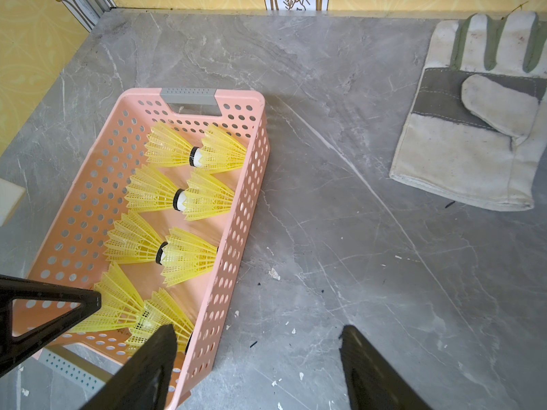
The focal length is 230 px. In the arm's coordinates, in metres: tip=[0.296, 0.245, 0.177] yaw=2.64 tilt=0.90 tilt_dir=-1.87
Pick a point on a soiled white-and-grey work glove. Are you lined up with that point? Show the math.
Soiled white-and-grey work glove: pixel (471, 142)
Where the gripper would land if it went straight down: (292, 324)
Offset right in the picture: about 0.213 m
Offset up in the picture: about 0.179 m
Picture right, in the arm's axes = (cos(yaw), sin(yaw)) = (cos(2.64), sin(2.64)) = (-0.877, 0.481)
Picture up, in the arm's axes = (-sin(yaw), cos(yaw)) = (-0.481, -0.877)
Move = offset right * picture right + offset up * picture up = 0.213 * (-0.877, 0.481) + 0.179 * (-0.481, -0.877) = (-0.273, -0.055) m
New position = tip + move = (0.296, 0.245) + (-0.273, -0.055) = (0.023, 0.190) m
Distance to move = sqrt((-0.273)^2 + (-0.055)^2) = 0.278 m
Lined up (within 0.02 m)? 0.278 >= 0.02, so no
